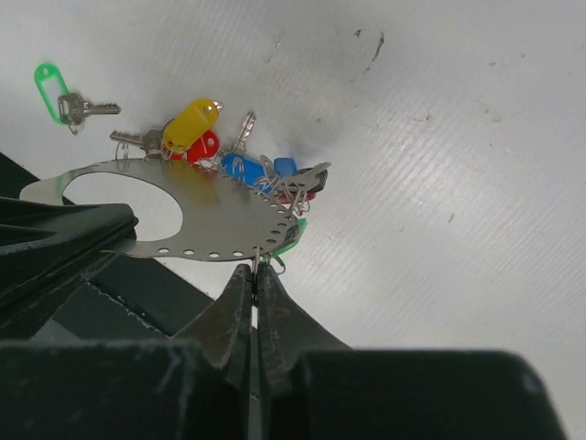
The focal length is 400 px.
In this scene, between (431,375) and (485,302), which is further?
(485,302)

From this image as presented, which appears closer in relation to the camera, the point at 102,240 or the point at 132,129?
the point at 102,240

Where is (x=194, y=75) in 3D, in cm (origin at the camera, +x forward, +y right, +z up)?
(28.6, -7.3, 10.6)

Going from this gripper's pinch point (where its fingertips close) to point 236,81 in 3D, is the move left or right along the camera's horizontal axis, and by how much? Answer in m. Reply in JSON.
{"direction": "left", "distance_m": 0.027}

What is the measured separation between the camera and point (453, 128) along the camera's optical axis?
0.271m

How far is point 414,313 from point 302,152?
0.496 feet

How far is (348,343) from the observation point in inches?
13.02

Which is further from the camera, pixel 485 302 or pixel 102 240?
pixel 485 302

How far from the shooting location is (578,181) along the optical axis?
0.268 metres

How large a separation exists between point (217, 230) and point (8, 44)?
277 mm

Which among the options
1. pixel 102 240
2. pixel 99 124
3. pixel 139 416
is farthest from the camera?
pixel 99 124

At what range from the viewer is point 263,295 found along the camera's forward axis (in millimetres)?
106

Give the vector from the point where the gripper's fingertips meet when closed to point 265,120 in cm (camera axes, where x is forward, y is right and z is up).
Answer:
(13.9, -0.6, 9.1)

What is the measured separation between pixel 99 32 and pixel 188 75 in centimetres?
7.7

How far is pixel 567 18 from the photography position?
0.802ft

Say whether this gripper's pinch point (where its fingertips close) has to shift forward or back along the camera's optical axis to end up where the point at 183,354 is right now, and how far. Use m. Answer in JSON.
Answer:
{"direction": "back", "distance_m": 0.116}

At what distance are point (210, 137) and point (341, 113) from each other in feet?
0.320

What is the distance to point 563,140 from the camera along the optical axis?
26.3cm

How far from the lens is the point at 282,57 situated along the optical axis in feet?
0.898

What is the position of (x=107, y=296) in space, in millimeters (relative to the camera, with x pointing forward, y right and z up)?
(357, -175, -72)

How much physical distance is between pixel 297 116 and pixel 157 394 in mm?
269

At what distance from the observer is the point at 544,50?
0.823 feet

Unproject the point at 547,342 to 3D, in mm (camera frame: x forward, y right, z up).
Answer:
(304, 185, -90)

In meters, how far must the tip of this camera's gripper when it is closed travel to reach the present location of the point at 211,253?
0.020

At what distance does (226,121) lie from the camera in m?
0.292

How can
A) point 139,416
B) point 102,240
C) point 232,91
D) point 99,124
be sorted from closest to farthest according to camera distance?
point 139,416 → point 102,240 → point 232,91 → point 99,124

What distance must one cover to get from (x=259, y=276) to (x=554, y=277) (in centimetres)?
25.3
